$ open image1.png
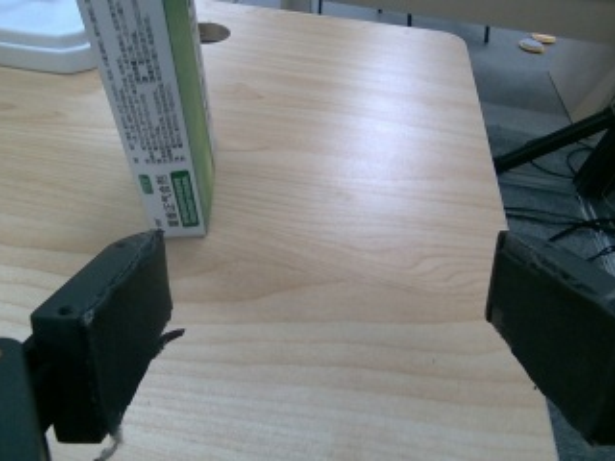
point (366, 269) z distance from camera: 20.9 cm
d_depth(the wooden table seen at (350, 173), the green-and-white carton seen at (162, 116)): 10.0 cm
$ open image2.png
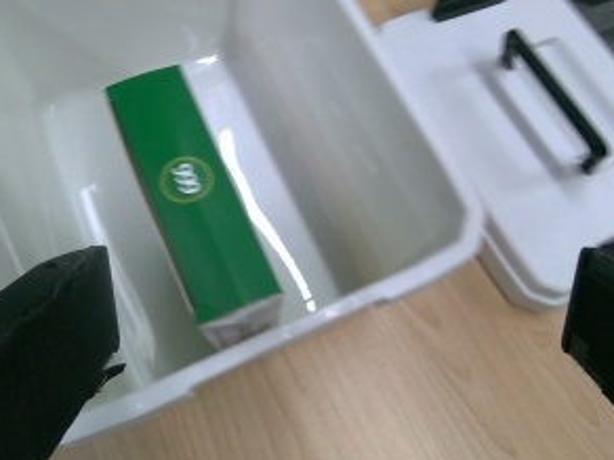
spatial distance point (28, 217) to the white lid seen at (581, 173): 34.3 cm
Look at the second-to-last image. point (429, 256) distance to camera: 21.9 cm
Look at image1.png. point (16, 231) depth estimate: 20.7 cm
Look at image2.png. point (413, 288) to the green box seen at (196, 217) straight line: 7.8 cm
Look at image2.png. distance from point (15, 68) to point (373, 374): 28.7 cm
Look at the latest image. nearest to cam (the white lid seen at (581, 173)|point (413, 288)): Point (413, 288)
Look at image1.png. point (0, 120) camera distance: 27.0 cm
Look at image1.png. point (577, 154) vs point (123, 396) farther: Point (577, 154)
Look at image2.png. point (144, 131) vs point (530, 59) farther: Point (530, 59)
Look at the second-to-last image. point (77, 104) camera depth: 29.0 cm
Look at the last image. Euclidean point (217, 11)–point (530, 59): 20.9 cm
